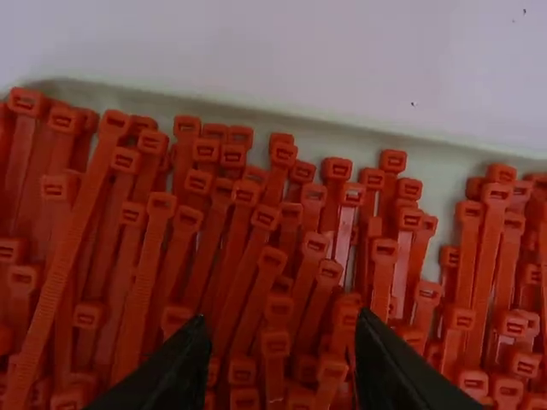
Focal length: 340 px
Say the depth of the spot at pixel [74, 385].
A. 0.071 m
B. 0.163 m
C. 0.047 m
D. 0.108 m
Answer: D
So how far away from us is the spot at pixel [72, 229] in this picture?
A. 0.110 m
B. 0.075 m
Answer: A
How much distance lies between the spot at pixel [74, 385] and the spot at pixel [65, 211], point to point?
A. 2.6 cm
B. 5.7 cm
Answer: B
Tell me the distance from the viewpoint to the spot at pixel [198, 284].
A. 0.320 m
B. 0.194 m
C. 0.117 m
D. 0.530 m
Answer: C
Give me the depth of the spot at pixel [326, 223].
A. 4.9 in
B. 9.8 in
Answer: A
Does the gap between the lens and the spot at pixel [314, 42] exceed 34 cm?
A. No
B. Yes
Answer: A
